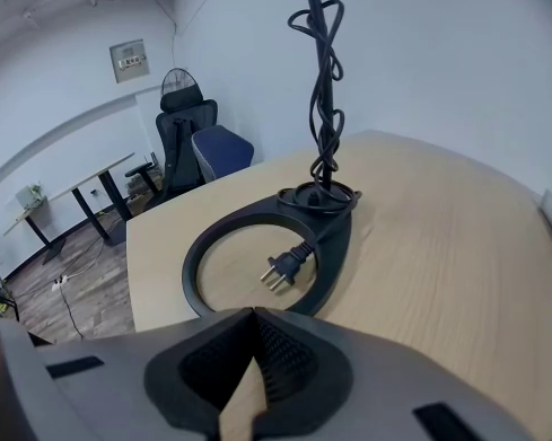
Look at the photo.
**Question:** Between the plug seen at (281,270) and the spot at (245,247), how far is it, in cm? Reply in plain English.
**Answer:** Around 5.8 cm.

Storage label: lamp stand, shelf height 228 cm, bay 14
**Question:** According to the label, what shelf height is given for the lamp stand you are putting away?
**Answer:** The shelf height on the label is 228 cm.

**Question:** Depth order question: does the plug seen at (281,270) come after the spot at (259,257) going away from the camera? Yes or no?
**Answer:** No.

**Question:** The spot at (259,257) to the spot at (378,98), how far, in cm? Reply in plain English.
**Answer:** 92.2 cm or so.

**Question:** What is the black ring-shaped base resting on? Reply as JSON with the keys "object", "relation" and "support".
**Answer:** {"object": "black ring-shaped base", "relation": "on", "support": "wooden table"}

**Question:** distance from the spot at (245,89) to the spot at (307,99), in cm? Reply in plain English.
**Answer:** 64.4 cm

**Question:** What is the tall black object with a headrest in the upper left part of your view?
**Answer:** It is a black office chair.

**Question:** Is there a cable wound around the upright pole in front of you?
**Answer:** Yes, a black cable.

